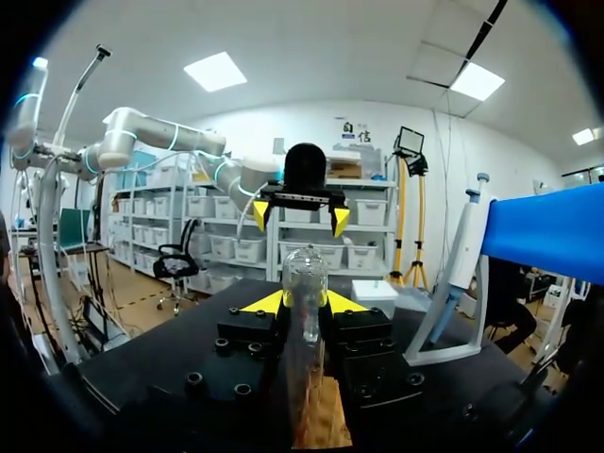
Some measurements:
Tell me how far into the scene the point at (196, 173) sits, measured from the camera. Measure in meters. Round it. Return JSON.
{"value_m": 2.1}
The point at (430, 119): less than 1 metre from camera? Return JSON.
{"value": false}
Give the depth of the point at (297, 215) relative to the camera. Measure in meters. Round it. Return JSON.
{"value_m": 1.9}
